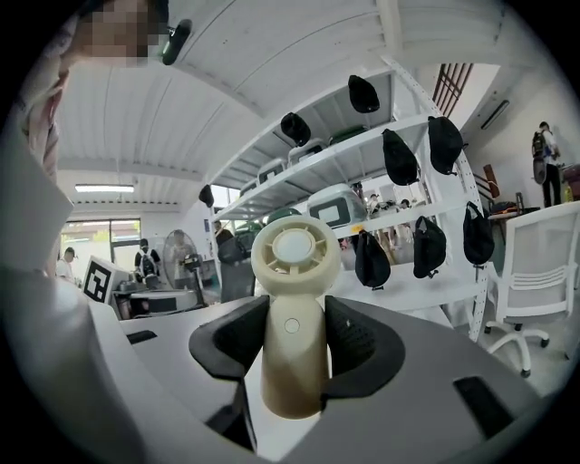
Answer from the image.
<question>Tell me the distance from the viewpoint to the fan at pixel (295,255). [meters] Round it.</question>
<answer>0.10</answer>
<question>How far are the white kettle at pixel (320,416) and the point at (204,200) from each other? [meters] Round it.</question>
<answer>not in this picture</answer>
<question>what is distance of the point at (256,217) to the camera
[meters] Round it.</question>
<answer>1.64</answer>
